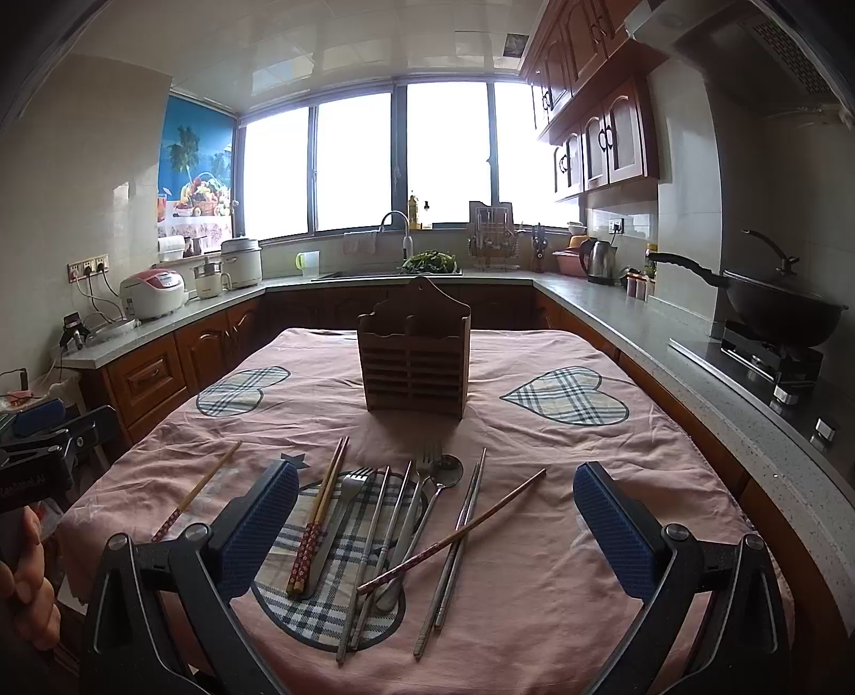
- Quick one: depth of the spoon near (447, 471) (cm)? Leave out the unit.
= 32.4
- Check whether the width of the slatted wooden utensil holder is under 9 centimeters. Write 1 for yes and 0 for no.
= 0
- Which one is more distant from the lens: the sink faucet or the slatted wooden utensil holder?
= sink faucet
- Please report the distance between the lens and the lighter chopstick near (449, 539). Report lengths in cm. Leave out the unit.
= 25.1
